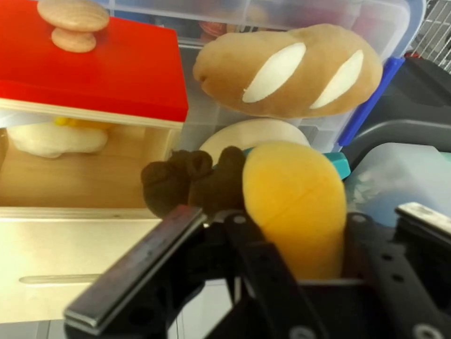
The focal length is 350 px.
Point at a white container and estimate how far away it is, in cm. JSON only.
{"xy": [250, 134], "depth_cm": 28.8}
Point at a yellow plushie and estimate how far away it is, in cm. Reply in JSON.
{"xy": [297, 188], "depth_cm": 13.1}
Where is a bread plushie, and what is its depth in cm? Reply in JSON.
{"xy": [287, 70], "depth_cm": 21.3}
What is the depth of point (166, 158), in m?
0.193
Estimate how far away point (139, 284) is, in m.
0.091
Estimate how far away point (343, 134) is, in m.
0.346
